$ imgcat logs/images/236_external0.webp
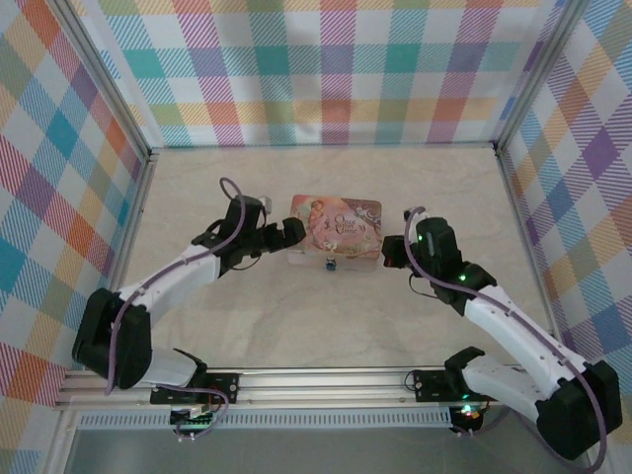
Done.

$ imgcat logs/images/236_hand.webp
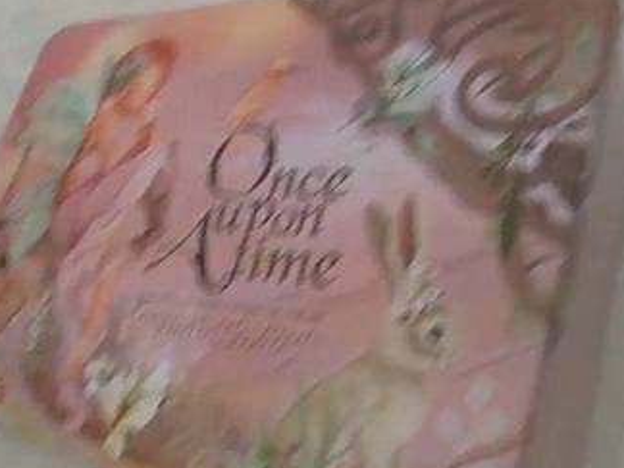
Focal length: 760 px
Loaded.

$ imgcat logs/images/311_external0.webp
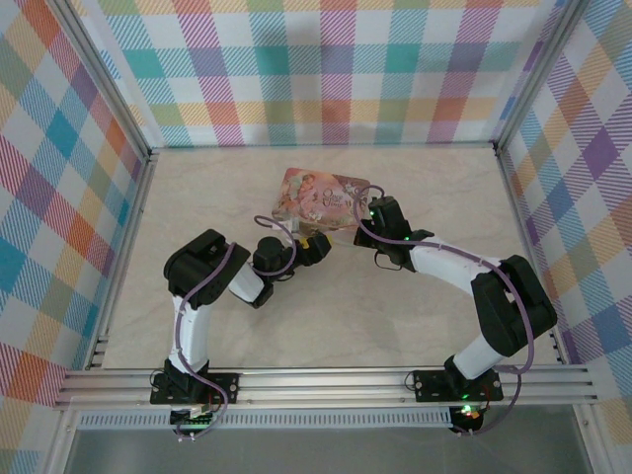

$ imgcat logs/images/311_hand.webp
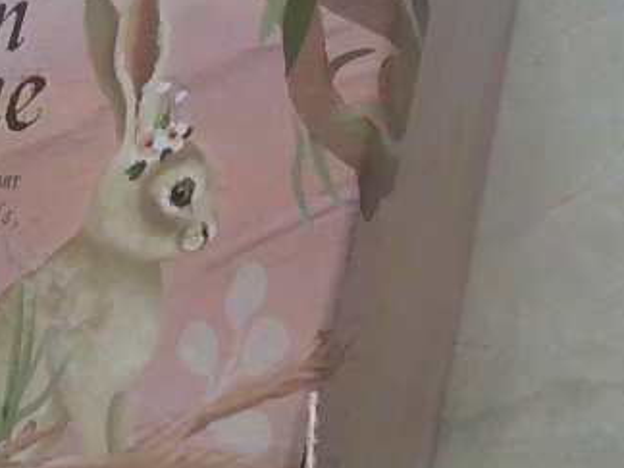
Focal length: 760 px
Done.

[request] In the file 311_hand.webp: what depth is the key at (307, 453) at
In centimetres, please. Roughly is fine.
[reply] Maybe 10 centimeters.
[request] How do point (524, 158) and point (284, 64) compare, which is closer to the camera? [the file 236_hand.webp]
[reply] It's point (524, 158).
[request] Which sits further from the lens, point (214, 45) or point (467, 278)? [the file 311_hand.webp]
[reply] Point (467, 278) is farther.
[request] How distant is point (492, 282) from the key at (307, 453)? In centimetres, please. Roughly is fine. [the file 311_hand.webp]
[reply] Just about 10 centimeters.
